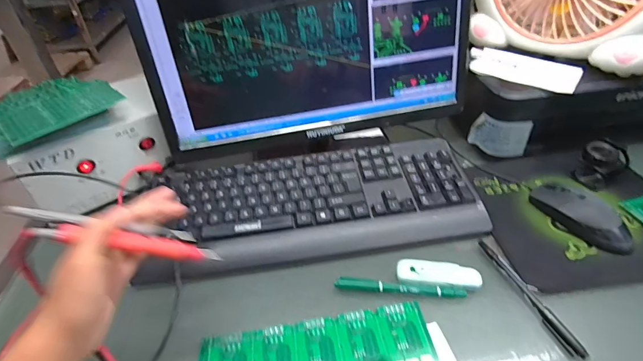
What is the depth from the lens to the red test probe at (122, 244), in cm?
30.6
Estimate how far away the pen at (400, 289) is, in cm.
39.4
